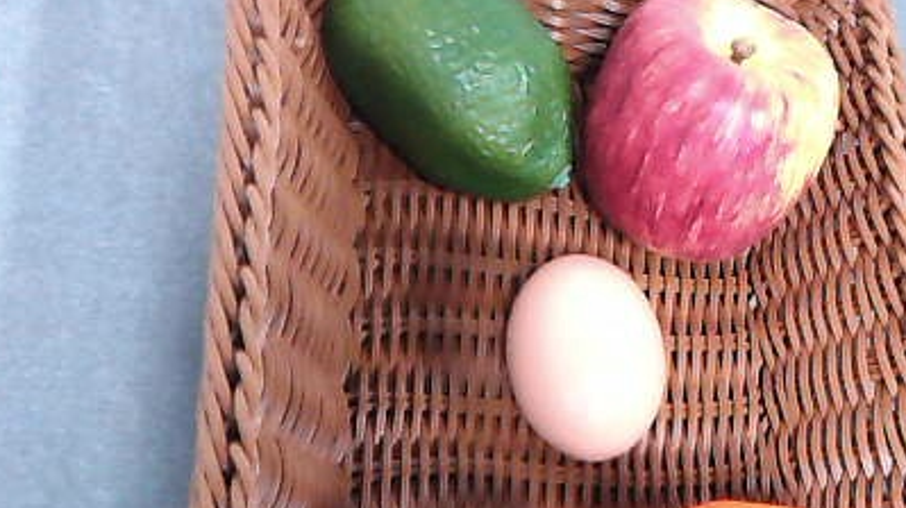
(1) In the camera image, which way should you not move to go from the red-yellow apple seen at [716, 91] toward the green avocado, right or left?
Solution: right
(2) For a grab at the centre of this view, which way would the grab be too far relative to the red-yellow apple, left or right?
Solution: left
